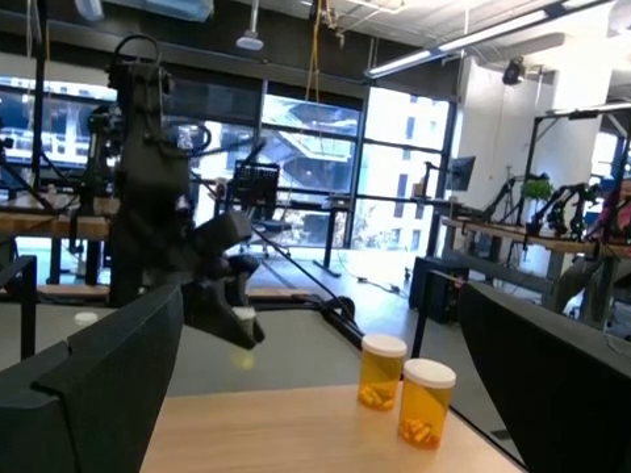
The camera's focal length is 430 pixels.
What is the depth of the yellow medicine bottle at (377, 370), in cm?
45.4
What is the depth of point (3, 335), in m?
0.56
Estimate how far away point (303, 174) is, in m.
4.40
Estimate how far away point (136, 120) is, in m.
0.50
